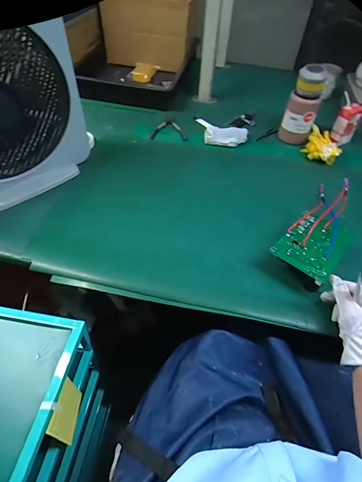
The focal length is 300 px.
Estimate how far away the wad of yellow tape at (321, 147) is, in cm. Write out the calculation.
Edges: (308, 137), (341, 153)
True span across the line of sight ≈ 10.5 cm
Span in pixels = √((341 − 308)² + (153 − 137)²) = 37 px
Depth = focal length × true span / span in pixels = 300 × 10.5 / 37 = 85.1 cm
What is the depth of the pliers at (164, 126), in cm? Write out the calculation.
Edges: (150, 136), (187, 138)
True span across the line of sight ≈ 11.5 cm
Span in pixels = √((187 − 150)² + (138 − 136)²) = 37 px
Depth = focal length × true span / span in pixels = 300 × 11.5 / 37 = 93.2 cm
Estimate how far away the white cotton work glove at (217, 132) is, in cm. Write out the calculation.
Edges: (195, 121), (248, 133)
True span across the line of sight ≈ 16.6 cm
Span in pixels = √((248 − 195)² + (133 − 121)²) = 54 px
Depth = focal length × true span / span in pixels = 300 × 16.6 / 54 = 92.2 cm
